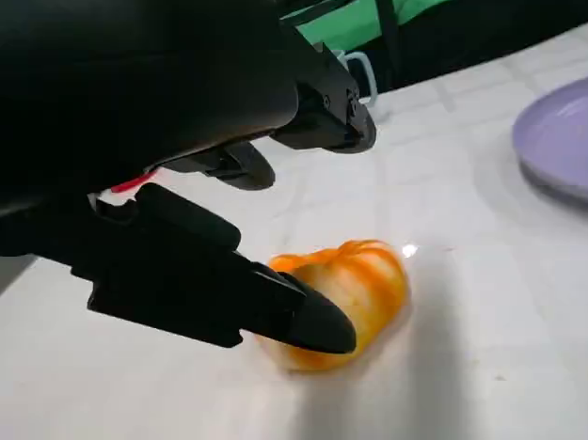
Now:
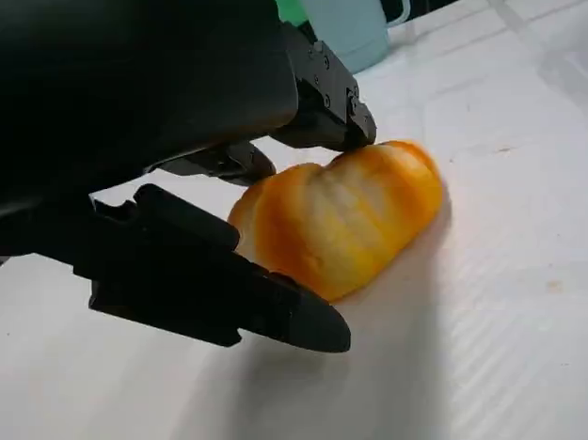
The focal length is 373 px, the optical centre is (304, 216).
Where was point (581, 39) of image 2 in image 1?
[502, 156]
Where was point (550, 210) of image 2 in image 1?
[477, 305]
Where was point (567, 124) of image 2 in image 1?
[491, 234]
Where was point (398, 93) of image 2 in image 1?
[367, 176]
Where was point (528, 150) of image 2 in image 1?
[464, 253]
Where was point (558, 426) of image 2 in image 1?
out of view
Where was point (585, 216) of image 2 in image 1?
[498, 313]
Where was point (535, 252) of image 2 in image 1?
[467, 338]
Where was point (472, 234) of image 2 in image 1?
[427, 320]
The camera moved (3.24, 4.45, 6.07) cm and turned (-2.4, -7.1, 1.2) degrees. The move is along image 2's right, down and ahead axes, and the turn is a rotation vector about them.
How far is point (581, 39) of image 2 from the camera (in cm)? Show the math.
In image 1: (502, 156)
Lens distortion: small
Without the rotation = (502, 156) rotated by (2.4, 7.1, -1.2) degrees = (566, 129)
Disparity in y = 129 - 39 = 90 px
Pixels from centre = 129 - 216 = -87 px
Depth = (focal length * move down - pixels from centre * move ahead) / disparity = (373 * 4.45 - (-87) * 6.07) / 90 = (1659.85 - (-528.09)) / 90 = 2187.94 / 90 = 24.3 cm
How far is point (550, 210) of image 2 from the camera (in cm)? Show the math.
In image 1: (477, 305)
Lens distortion: small
Without the rotation = (477, 305) rotated by (2.4, 7.1, -1.2) degrees = (537, 290)
Disparity in y = 290 - 210 = 80 px
Pixels from centre = 290 - 216 = 74 px
Depth = (focal length * move down - pixels from centre * move ahead) / disparity = (373 * 4.45 - 74 * 6.07) / 80 = (1659.85 - 449.18) / 80 = 1210.67 / 80 = 15.1 cm
